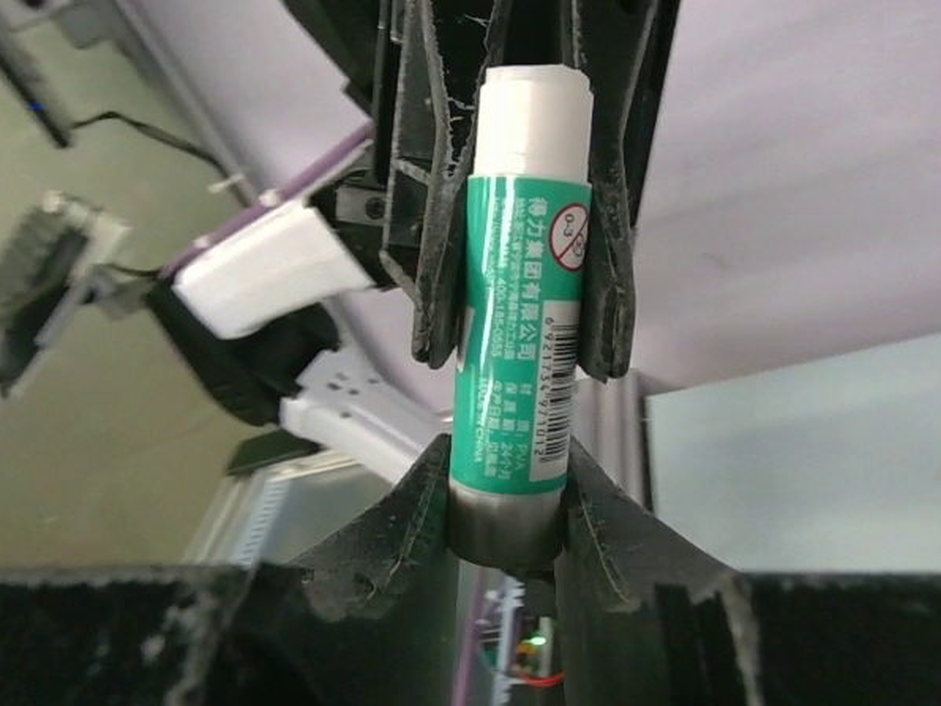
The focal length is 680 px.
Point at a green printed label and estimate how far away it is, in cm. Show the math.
Pixel: (524, 212)
Opposite edges: (509, 493), (529, 178)
Size in pixels = √((529 − 509)² + (493 − 178)²) = 316 px
Actual size ≈ 4.6 cm
Depth = focal length × actual size / size in pixels = 680 × 4.6 / 316 = 9.9 cm
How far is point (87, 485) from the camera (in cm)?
141.5
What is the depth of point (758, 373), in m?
0.707
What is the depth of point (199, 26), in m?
0.580
